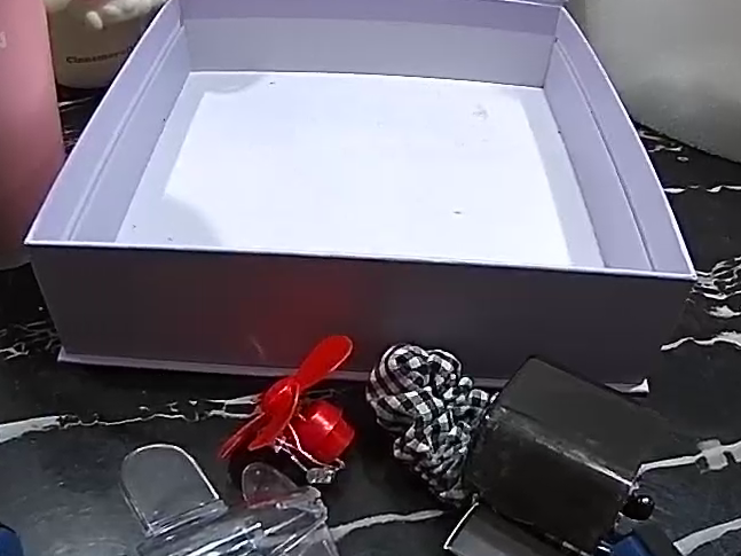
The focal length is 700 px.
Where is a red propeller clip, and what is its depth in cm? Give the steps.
Pixel: (314, 429)
Opposite edges: (270, 386), (347, 446)
Apparent size = sqrt((347 - 270)^2 + (446 - 386)^2) = 98 px
True size ≈ 3.0 cm
Depth = focal length * true size / apparent size = 700 * 3.0 / 98 = 21.4 cm
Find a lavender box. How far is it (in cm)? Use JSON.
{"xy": [365, 128], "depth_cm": 35.3}
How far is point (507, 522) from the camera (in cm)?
18.4
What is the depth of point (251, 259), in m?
0.212
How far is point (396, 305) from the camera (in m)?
0.222
